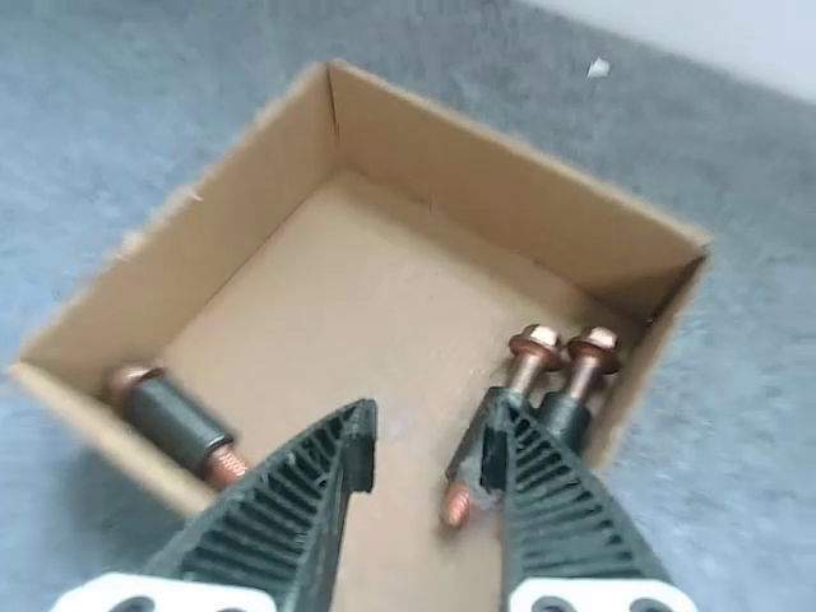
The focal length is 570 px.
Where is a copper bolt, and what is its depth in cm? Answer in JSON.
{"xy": [593, 349], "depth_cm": 20.1}
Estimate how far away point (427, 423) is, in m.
0.206
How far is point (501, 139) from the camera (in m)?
0.201
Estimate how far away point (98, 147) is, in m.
0.268
